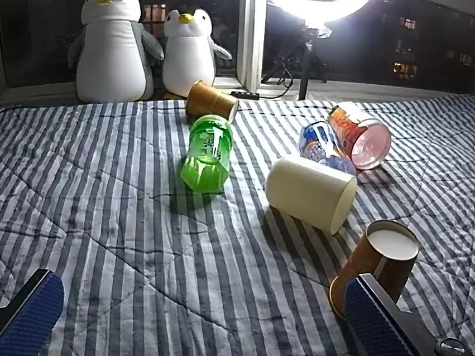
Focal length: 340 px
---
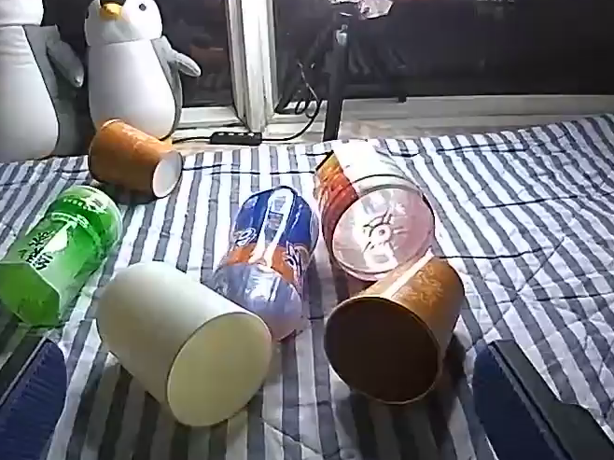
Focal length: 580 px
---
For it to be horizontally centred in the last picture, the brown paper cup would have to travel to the right.
